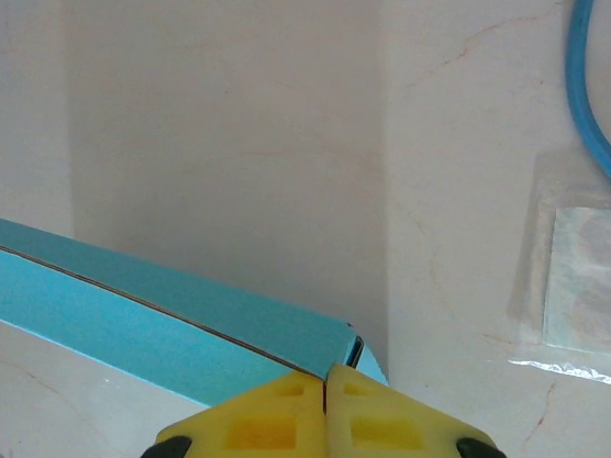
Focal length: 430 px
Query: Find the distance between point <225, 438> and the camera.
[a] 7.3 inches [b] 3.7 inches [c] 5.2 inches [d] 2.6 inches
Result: d
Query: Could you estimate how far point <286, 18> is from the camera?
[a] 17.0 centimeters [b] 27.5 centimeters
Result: b
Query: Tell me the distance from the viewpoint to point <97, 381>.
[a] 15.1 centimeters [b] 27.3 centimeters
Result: b
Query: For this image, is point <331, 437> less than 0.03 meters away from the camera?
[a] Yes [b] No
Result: b
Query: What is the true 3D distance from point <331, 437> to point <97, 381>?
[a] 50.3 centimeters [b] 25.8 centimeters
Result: b
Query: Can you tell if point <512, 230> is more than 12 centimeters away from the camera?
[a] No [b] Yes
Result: b
